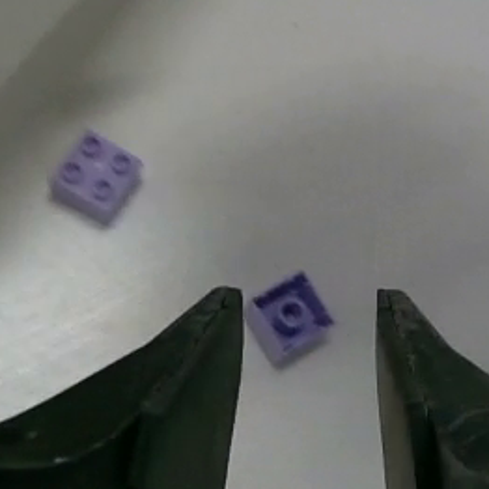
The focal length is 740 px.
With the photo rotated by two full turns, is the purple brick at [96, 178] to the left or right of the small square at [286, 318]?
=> Left.
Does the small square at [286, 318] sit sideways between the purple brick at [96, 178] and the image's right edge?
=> Yes.
